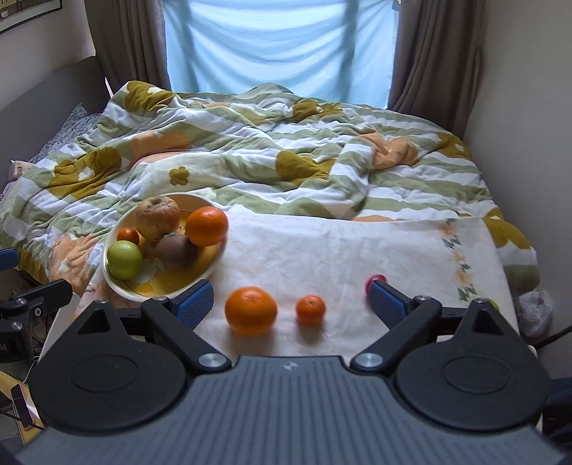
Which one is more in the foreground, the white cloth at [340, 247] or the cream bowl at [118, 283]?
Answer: cream bowl
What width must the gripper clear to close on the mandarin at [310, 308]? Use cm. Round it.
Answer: 3
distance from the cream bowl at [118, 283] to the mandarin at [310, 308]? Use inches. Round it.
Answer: 10
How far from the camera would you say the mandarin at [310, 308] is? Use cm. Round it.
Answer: 28
